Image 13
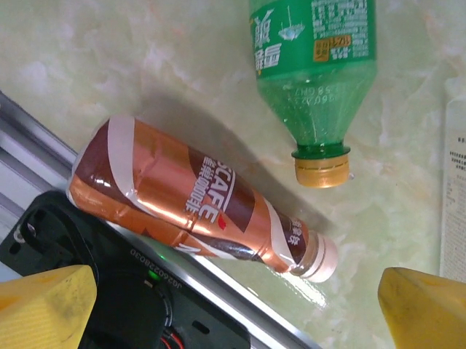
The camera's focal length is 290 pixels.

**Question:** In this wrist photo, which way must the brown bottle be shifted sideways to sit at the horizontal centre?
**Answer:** right

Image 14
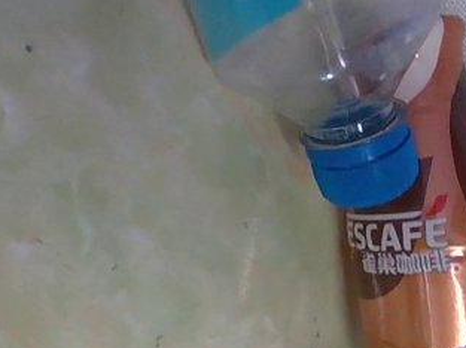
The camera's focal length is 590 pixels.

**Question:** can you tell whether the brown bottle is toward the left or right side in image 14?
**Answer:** right

